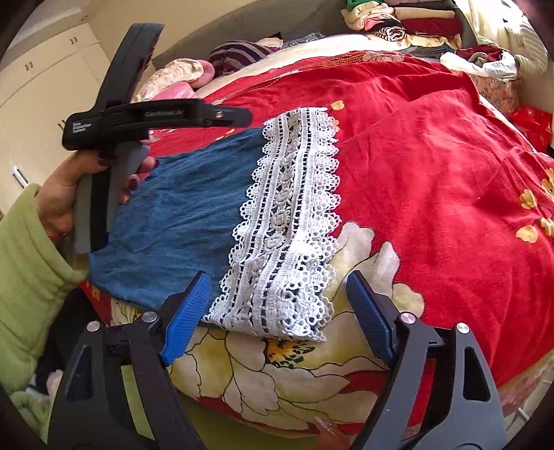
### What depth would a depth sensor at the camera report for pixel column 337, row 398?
approximately 0.073 metres

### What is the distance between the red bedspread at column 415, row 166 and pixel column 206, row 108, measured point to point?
approximately 0.158 metres

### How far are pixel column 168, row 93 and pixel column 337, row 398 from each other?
approximately 1.231 metres

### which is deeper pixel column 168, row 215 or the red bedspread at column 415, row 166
pixel column 168, row 215

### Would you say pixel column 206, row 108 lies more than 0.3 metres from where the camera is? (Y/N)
N

